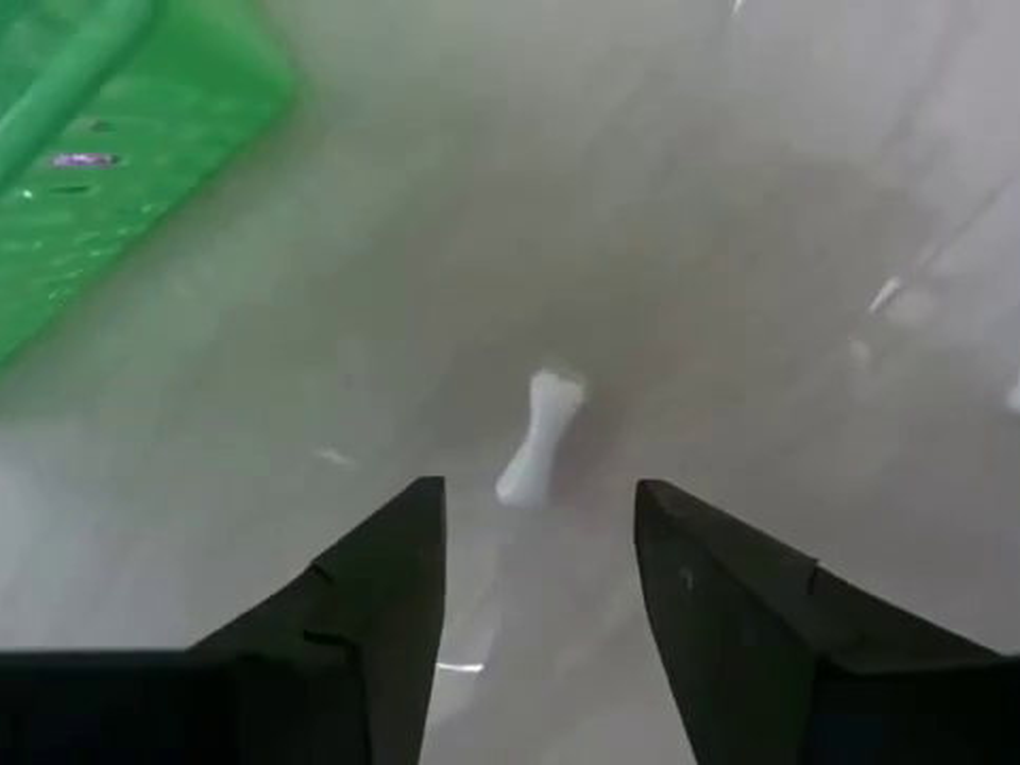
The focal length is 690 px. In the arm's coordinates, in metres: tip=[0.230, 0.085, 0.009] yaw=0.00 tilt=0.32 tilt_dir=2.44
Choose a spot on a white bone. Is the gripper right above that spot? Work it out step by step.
White bone: pixel (532, 436)
Spot straight below the gripper: (557, 481)
Offset right in the image ~ -0.004 m
Offset up in the image ~ 0.008 m
Image right, in the arm's axes = (cos(yaw), sin(yaw)) = (cos(0.00), sin(0.00)) = (1.000, 0.000)
Image up, in the arm's axes = (-sin(yaw), cos(yaw)) = (0.000, 1.000)
Move = offset right * image right + offset up * image up = -0.004 * (1.000, 0.000) + 0.008 * (0.000, 1.000) = (-0.004, 0.008) m
New position = tip + move = (0.230, 0.085) + (-0.004, 0.008) = (0.226, 0.093) m
Distance to move = sqrt((-0.004)**2 + 0.008**2) = 0.009 m
Lined up (within 0.02 m)? 0.009 < 0.02, so yes
